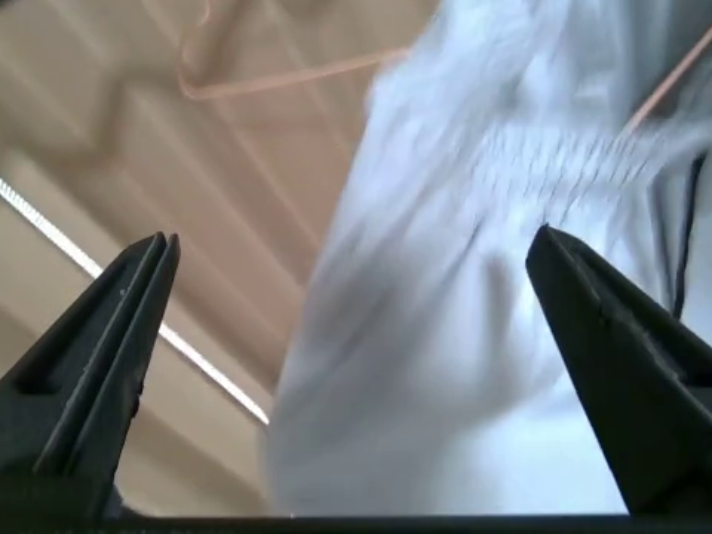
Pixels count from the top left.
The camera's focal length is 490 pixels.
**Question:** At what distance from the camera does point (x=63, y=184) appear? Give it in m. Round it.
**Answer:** 0.52 m

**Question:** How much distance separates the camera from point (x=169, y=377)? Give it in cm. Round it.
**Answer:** 73 cm

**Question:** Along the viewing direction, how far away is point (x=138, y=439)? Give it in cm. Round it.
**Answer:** 77 cm

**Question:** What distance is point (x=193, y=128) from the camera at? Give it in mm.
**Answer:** 608 mm

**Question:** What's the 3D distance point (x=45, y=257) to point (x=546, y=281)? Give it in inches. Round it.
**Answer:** 23 in

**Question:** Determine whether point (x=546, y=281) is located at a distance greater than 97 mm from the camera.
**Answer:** yes

